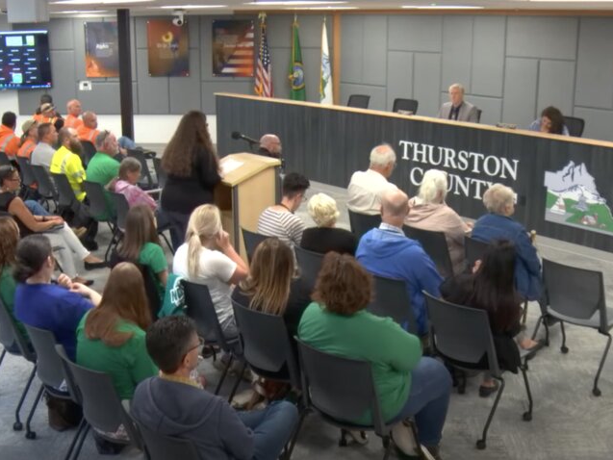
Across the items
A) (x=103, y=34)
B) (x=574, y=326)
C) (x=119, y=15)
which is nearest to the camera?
(x=574, y=326)

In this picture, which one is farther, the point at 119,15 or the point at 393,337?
the point at 119,15

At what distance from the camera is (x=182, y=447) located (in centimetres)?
329

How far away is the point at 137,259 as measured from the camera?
530 cm

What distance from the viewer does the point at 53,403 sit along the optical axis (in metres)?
4.96

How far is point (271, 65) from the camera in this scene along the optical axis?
1520 centimetres

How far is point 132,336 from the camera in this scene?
4098 mm

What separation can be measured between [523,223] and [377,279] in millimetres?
4249

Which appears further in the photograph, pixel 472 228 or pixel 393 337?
pixel 472 228

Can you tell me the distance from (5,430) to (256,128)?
780 centimetres

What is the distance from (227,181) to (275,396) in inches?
92.1

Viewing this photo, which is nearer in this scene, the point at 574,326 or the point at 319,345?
the point at 319,345

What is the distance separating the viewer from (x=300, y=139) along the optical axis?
11595 mm

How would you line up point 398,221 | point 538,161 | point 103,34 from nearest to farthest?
point 398,221, point 538,161, point 103,34

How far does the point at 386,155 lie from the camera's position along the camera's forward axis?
7.17 m

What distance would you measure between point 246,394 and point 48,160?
502 cm

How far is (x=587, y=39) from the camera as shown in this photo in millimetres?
11264

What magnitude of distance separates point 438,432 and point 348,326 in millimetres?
978

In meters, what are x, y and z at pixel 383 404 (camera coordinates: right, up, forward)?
(0.37, -0.84, 3.98)

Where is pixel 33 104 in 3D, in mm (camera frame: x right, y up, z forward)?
(-5056, 2324, 15357)

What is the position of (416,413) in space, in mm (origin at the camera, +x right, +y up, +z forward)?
(568, -948, 4276)

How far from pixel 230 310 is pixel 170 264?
121 inches

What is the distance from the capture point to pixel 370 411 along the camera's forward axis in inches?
157
